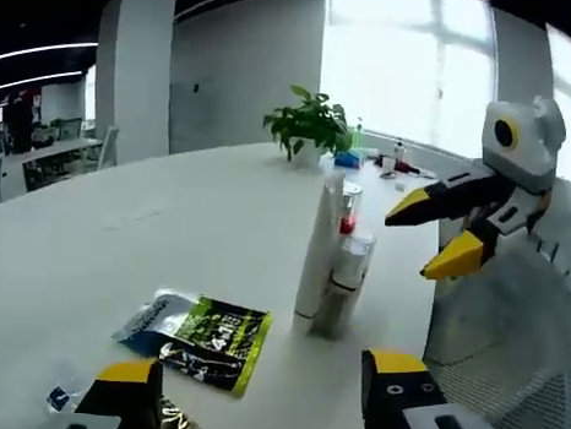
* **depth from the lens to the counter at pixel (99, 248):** 15.1 inches
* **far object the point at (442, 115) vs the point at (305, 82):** the point at (305, 82)
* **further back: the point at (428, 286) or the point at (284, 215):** the point at (284, 215)
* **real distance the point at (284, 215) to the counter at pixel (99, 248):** 16.0 inches
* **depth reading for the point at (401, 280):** 16.3 inches
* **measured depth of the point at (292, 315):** 12.4 inches
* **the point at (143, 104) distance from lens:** 96.3 inches
